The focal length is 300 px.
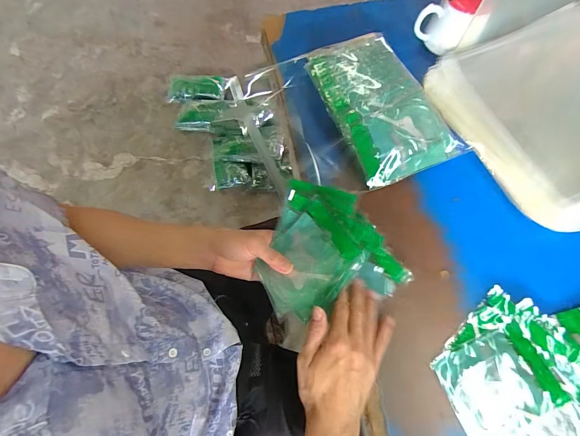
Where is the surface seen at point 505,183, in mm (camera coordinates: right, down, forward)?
(328, -52, 464)

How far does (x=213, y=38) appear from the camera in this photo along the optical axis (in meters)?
1.702

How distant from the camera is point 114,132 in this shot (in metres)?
1.469

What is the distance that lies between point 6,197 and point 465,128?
1.924 feet

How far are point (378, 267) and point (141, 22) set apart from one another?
193.0 cm

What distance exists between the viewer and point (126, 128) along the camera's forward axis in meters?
1.476

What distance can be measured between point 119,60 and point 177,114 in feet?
1.859

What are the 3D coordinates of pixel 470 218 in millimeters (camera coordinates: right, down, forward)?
(280, 1, 471)

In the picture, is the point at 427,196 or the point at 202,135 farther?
the point at 202,135

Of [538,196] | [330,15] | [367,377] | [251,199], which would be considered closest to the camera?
[367,377]

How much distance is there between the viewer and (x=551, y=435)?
0.358 m

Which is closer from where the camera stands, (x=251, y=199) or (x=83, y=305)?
(x=83, y=305)

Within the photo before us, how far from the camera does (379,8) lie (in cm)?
61.2

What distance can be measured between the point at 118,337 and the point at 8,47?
7.188 feet

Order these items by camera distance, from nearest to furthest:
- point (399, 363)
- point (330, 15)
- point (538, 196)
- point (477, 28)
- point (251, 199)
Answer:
point (399, 363)
point (538, 196)
point (477, 28)
point (330, 15)
point (251, 199)

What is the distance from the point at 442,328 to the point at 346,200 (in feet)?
0.690

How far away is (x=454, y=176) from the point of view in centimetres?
47.5

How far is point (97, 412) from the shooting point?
0.230m

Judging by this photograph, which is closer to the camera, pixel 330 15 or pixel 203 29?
pixel 330 15

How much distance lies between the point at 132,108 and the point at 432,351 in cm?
163.2

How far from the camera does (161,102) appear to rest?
1.494 m

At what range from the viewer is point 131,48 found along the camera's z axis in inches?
62.90

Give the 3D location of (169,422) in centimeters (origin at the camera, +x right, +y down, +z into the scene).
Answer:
(-14.5, 24.6, 36.6)
